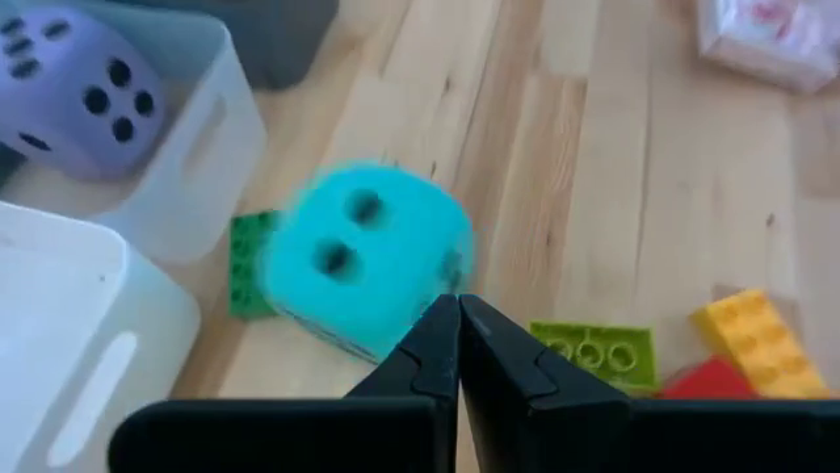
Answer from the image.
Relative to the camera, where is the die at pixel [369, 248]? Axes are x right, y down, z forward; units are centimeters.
[-2.3, 0.4, 18.0]
